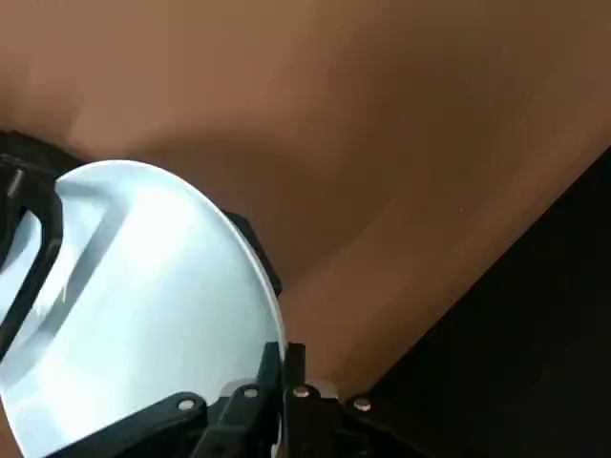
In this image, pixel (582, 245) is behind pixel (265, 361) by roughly 321mm.
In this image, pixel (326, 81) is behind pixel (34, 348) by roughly 46mm.
